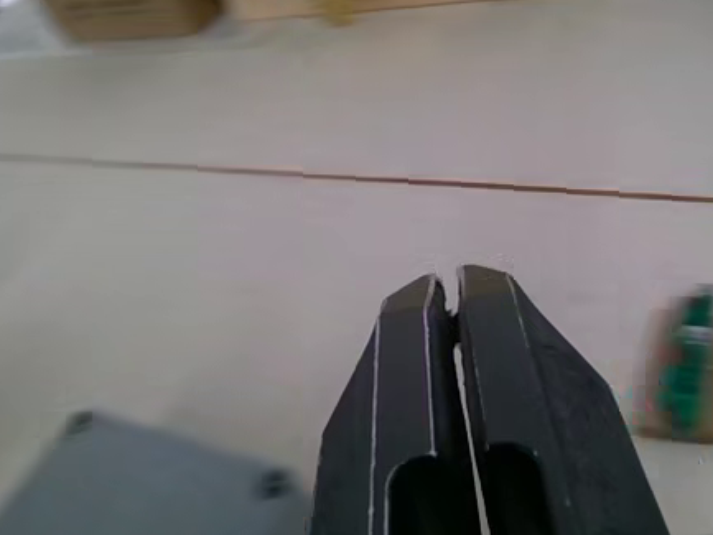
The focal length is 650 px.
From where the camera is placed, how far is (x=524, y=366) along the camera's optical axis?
0.226ft

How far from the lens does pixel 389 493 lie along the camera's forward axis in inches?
2.46

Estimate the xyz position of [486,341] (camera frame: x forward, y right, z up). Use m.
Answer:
(0.074, 0.015, -0.009)

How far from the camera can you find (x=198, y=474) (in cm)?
14.7

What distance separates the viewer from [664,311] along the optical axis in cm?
21.8

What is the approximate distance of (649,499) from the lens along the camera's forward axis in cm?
5.9

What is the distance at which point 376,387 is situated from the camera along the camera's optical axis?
0.073 meters

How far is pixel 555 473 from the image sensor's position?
58 mm

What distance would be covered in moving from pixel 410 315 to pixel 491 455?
0.024 meters

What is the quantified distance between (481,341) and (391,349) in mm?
11

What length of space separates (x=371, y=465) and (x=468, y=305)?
0.083ft

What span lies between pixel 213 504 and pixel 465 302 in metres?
0.087

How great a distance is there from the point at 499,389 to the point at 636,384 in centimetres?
15.3

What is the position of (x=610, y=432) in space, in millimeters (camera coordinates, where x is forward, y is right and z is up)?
(64, 26, -17)

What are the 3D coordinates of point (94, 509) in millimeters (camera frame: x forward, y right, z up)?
(146, -56, -52)

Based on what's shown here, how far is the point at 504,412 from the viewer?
0.065 metres

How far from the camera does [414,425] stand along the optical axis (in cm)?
6.7
